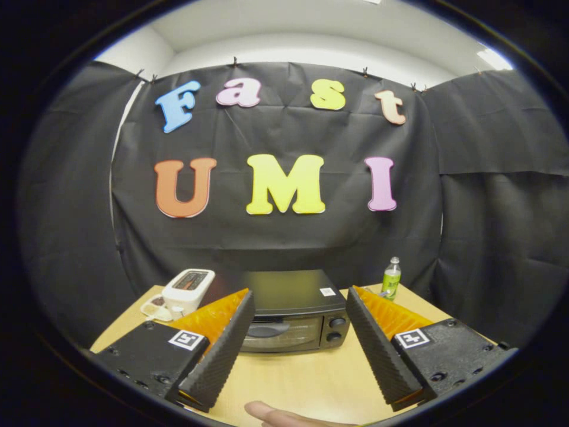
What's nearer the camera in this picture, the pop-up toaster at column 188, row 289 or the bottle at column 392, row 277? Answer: the pop-up toaster
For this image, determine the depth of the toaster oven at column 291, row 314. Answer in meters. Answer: ~0.332 m
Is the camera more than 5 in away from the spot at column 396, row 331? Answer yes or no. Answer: no
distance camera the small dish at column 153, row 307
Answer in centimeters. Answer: ~52.0 cm
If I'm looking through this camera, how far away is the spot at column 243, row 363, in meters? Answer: ~0.332 m
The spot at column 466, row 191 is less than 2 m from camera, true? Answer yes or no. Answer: yes
